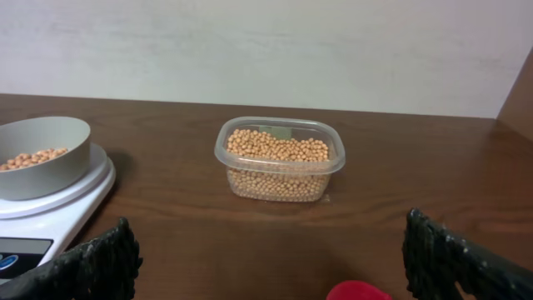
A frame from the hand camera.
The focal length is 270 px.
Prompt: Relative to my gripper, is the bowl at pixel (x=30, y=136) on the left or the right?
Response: Left

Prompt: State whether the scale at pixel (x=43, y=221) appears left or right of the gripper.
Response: Left

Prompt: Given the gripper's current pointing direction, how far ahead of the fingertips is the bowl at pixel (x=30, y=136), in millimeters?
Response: ~234 mm

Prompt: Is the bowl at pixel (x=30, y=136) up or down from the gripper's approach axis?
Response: Down

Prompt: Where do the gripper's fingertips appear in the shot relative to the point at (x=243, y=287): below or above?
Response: Above

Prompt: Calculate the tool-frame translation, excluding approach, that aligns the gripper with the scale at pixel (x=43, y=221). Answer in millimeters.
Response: Left by 228 mm, down by 111 mm

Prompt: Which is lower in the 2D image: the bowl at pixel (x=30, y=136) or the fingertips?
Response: The fingertips

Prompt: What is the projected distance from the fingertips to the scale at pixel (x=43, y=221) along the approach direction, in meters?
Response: ~0.15 m

